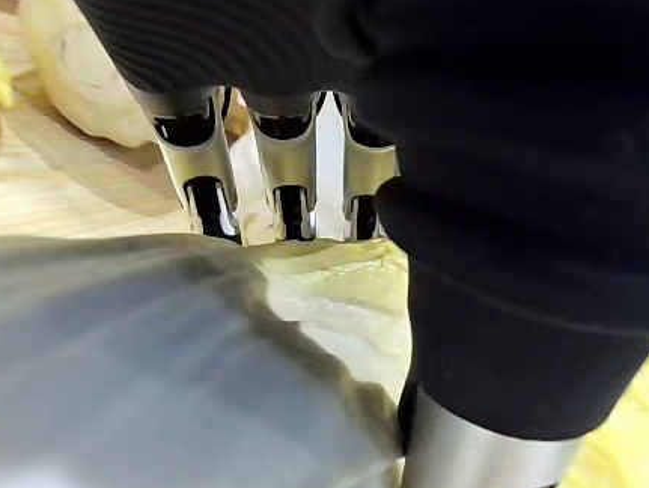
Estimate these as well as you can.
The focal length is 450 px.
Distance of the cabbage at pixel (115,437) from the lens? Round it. 4 inches
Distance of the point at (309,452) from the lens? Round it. 4 inches
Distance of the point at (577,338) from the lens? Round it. 2 inches
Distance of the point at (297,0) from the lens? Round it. 3 inches
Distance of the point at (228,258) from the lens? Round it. 6 inches
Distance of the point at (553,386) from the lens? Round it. 2 inches
